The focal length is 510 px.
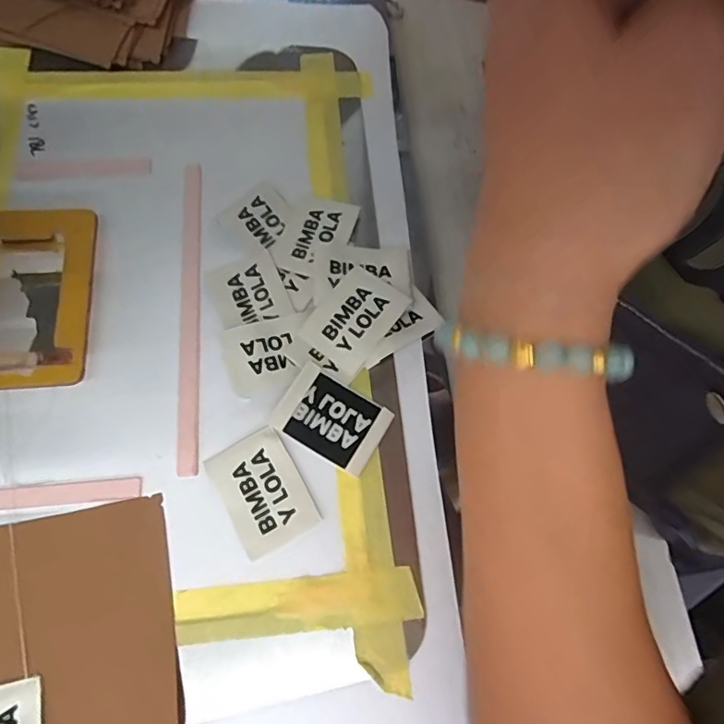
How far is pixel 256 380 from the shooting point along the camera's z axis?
0.936ft

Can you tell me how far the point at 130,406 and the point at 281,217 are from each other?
0.144 metres

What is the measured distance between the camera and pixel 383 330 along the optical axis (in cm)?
29.3

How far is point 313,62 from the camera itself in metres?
0.372

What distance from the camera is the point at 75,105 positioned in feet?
1.133

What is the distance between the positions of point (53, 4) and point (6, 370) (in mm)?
265

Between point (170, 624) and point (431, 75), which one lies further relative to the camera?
point (431, 75)

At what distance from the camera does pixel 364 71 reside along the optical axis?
372mm

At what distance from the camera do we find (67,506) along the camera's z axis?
0.261 metres

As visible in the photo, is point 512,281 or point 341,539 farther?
point 341,539

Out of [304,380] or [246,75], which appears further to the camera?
[246,75]

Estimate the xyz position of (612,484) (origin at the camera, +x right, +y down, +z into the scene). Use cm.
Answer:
(7.0, 3.4, 14.3)

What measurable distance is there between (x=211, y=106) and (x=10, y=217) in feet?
0.490

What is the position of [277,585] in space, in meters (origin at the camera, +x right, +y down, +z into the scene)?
(-0.042, 0.110, 0.254)

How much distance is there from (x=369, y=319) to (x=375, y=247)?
0.174 ft

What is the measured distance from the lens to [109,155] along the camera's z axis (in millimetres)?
333

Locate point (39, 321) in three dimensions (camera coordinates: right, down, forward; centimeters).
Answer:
(-18.4, -2.3, 29.3)

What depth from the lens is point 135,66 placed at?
35.7 centimetres

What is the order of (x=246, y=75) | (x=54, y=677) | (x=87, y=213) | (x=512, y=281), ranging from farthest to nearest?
(x=246, y=75) > (x=87, y=213) > (x=54, y=677) > (x=512, y=281)

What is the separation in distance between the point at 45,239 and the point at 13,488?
135 millimetres

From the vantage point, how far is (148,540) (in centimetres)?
25.7

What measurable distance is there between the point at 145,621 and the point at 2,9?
0.405 metres

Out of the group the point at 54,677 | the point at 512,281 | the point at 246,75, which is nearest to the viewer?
the point at 512,281
